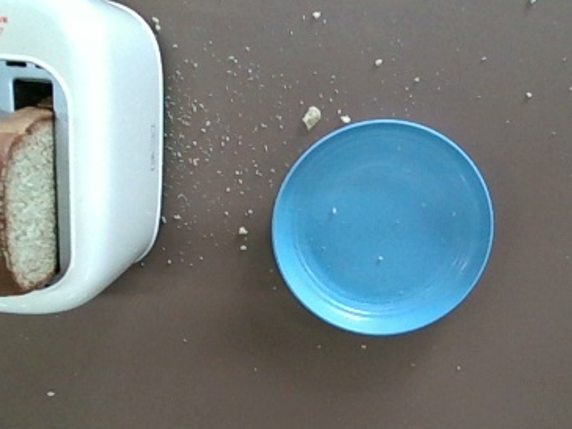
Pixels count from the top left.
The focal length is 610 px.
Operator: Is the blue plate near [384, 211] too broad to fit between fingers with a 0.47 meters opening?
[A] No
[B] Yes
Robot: [A]
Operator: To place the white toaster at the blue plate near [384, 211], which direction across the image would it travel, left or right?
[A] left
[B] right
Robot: [B]
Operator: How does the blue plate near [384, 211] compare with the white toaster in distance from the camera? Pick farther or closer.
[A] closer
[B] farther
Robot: [B]
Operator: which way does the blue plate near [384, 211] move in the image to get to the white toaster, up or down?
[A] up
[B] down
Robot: [A]
